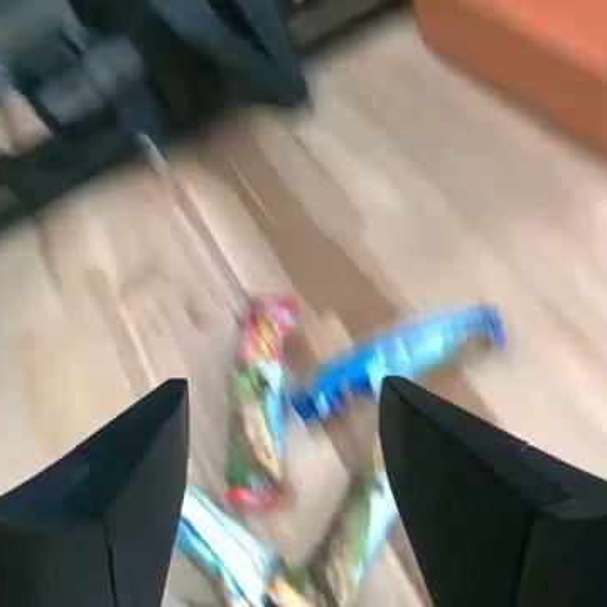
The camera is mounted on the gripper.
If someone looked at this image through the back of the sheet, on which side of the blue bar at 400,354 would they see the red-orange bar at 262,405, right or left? Right
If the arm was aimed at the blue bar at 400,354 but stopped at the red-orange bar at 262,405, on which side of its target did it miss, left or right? Left
